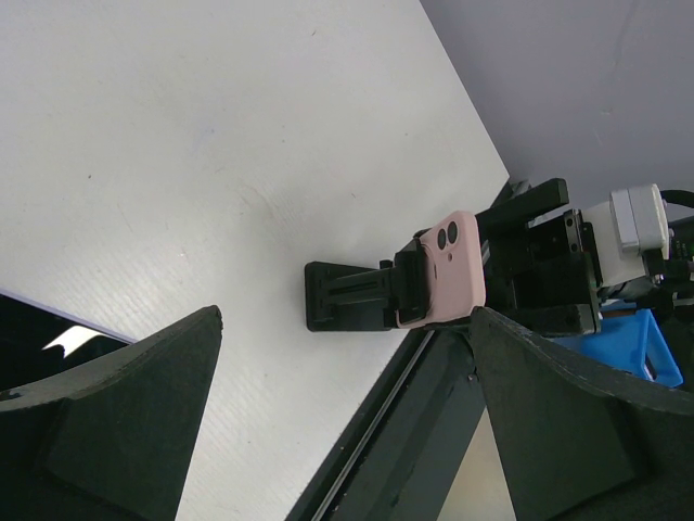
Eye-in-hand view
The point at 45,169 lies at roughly 29 cm from the camera.
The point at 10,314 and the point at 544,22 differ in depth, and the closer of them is the point at 10,314.
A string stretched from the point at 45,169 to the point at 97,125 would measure 5 cm.
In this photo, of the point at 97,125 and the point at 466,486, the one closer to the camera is the point at 97,125.
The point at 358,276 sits 39 cm from the camera.
